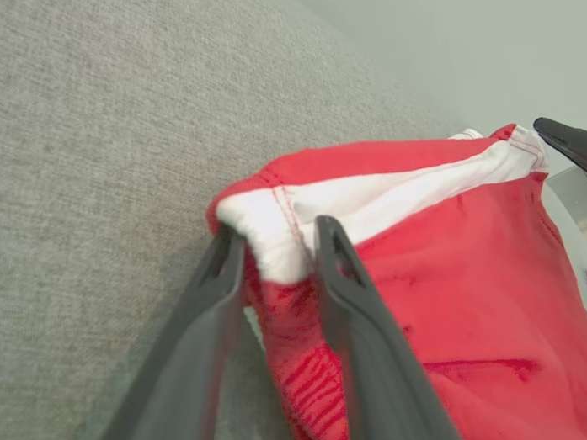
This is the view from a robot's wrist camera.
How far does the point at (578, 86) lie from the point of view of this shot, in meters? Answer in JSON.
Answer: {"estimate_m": 0.854}
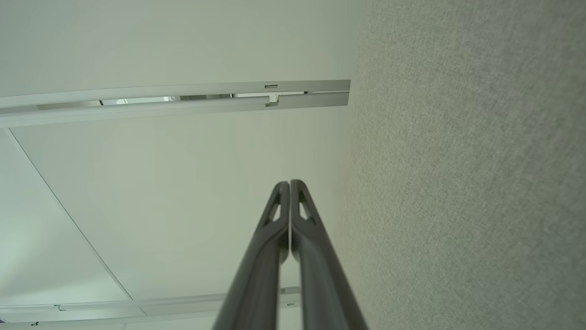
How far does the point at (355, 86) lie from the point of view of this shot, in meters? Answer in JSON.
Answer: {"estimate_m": 0.367}
